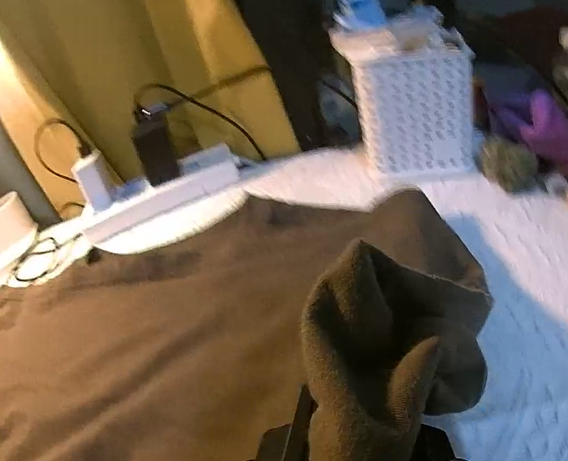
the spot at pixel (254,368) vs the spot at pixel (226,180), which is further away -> the spot at pixel (226,180)
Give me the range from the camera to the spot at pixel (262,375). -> 19.0 cm
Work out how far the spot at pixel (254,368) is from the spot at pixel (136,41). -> 36.1 cm
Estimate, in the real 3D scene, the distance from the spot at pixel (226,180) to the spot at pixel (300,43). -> 16.4 cm
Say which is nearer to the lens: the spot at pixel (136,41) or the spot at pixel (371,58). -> the spot at pixel (371,58)
